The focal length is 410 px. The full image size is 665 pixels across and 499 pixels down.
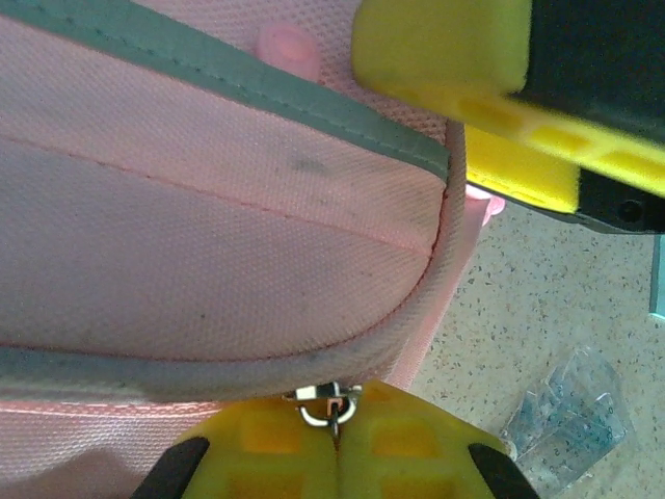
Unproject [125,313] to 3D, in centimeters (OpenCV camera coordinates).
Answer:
(-3.2, 1.0, 6.3)

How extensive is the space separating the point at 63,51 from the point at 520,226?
0.802 feet

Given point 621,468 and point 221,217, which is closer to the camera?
point 221,217

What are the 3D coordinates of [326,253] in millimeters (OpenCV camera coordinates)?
(-1, 1, 76)

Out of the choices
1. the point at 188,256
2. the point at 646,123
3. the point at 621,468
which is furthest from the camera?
the point at 621,468

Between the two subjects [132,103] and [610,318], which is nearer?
[132,103]

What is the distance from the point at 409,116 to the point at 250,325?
5.2cm

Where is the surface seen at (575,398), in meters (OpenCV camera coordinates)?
(0.149, 0.092, 0.246)

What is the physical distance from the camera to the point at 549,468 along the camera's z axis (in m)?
0.232

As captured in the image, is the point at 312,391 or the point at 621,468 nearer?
the point at 312,391

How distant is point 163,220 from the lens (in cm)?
6.6

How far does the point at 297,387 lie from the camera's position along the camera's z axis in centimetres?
7.1

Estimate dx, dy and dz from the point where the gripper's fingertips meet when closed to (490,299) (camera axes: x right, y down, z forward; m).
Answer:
(0.090, -0.005, 0.140)

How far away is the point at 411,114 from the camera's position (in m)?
0.082

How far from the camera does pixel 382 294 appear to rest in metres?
0.080

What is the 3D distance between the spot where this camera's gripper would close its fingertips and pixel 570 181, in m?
0.089

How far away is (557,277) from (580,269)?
22mm

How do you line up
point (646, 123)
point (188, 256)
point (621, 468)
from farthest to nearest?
point (621, 468), point (188, 256), point (646, 123)

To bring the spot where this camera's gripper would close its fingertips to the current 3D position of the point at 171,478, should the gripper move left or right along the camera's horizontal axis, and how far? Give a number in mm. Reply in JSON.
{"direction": "left", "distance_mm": 23}

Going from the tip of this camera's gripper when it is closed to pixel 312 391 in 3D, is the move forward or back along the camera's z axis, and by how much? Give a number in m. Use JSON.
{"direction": "back", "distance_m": 0.019}

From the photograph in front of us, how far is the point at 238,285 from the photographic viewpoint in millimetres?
69

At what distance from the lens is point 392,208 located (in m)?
0.081

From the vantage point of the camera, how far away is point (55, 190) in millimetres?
61

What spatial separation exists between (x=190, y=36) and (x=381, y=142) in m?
0.039

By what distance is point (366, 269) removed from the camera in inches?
3.10

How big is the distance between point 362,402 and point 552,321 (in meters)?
0.216

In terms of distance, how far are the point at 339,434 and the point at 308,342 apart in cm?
1.6
